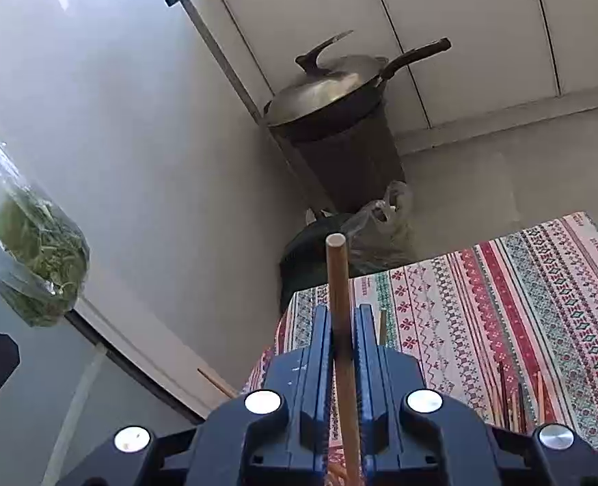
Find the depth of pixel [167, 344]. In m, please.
~0.535 meters
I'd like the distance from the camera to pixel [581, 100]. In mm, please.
~968 millimeters
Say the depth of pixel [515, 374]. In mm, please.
~384 millimeters
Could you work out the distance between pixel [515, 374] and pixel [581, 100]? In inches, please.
~39.2 inches
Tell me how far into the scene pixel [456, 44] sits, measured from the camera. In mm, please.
~966 millimeters
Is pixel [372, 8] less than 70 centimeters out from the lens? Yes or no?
No
